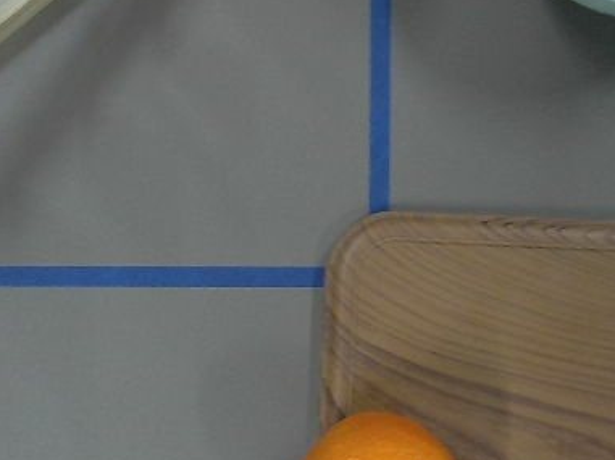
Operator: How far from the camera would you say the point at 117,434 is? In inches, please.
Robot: Maybe 13.9 in.
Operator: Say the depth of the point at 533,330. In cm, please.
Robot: It's 34.6 cm away.
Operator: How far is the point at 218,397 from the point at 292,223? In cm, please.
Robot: Somewhere around 9.1 cm.
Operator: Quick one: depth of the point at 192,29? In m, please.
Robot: Somewhere near 0.369 m.
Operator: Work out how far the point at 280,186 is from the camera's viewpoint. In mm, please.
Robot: Roughly 364 mm.
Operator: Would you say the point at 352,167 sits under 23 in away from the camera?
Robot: yes
